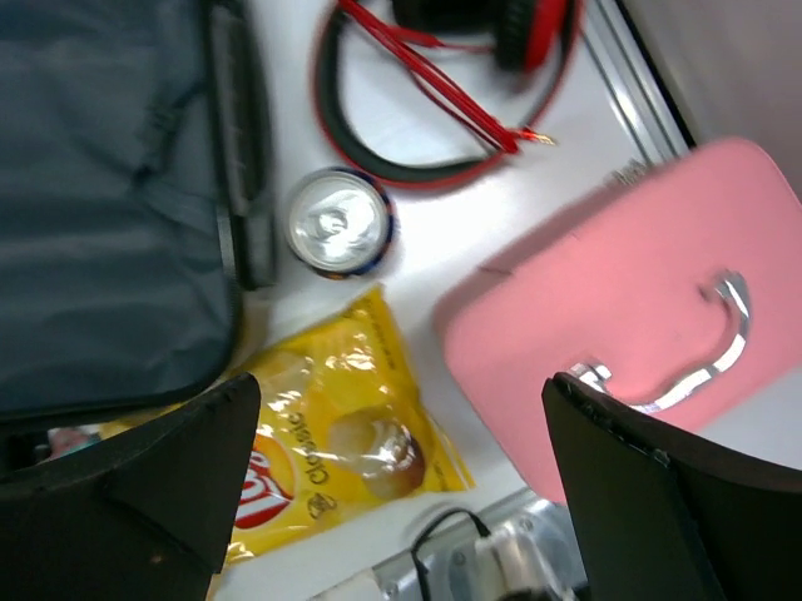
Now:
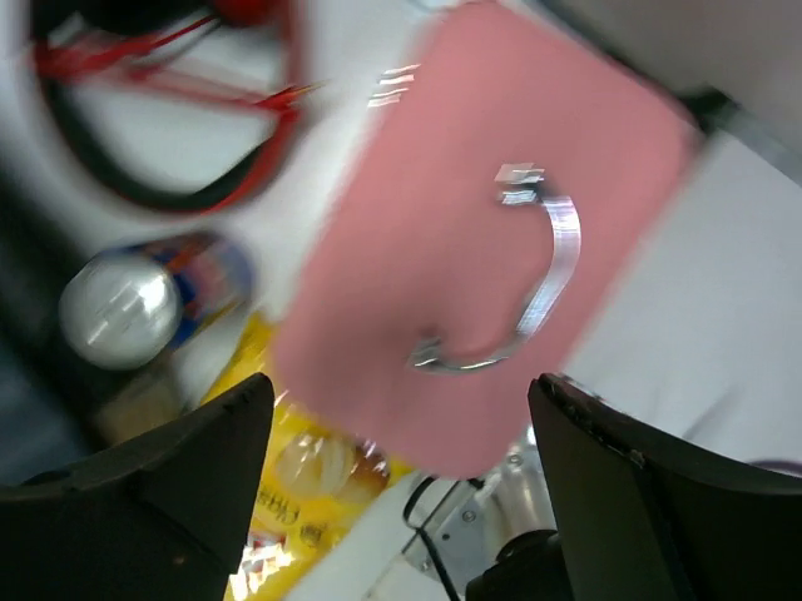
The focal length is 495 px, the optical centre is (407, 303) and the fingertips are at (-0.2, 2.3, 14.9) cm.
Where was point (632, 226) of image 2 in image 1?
[786, 356]
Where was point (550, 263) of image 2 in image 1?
[715, 357]
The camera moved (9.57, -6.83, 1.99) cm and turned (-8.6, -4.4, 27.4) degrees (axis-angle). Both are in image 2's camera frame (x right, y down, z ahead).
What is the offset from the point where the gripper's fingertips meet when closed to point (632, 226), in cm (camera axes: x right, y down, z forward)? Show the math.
Same point in image 1: (786, 356)
Lens distortion: small
Without the rotation = (786, 356) rotated by (8.6, 4.4, -27.4) degrees = (821, 79)
Disparity in x = 821 - 632 = 189 px
Pixels from centre = 821 - 407 = 414 px
Depth = (focal length × move right - pixels from centre × move ahead) / disparity = (495 × 9.57 - 414 × 1.99) / 189 = (4737.15 - 823.86) / 189 = 3913.29 / 189 = 20.7 cm
Right of the camera = (x - centre x) × depth / focal length = (632 - 407) × 20.7 / 495 = 9.4 cm
Down from the camera = (y - centre y) × depth / focal length = (226 - 303) × 20.7 / 495 = -3.2 cm
Offset = (right, down, depth) - fingertips = (9.4, -3.2, 20.7) - (-0.2, 2.3, 14.9) = (9.6, -5.5, 5.8) cm
If I closed now, would that point be between the fingertips? no
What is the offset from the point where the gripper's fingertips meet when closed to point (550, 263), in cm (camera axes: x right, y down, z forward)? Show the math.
Same point in image 1: (715, 357)
Lens distortion: small
Without the rotation = (715, 357) rotated by (8.6, 4.4, -27.4) degrees = (747, 118)
Disparity in x = 747 - 550 = 197 px
Pixels from centre = 747 - 407 = 340 px
Depth = (focal length × move right - pixels from centre × move ahead) / disparity = (495 × 9.57 - 340 × 1.99) / 197 = (4737.15 - 676.6) / 197 = 4060.55 / 197 = 20.6 cm
Right of the camera = (x - centre x) × depth / focal length = (550 - 407) × 20.6 / 495 = 6.0 cm
Down from the camera = (y - centre y) × depth / focal length = (263 - 303) × 20.6 / 495 = -1.7 cm
Offset = (right, down, depth) - fingertips = (6.0, -1.7, 20.6) - (-0.2, 2.3, 14.9) = (6.2, -4.0, 5.7) cm
If I closed now, would that point be between the fingertips? no
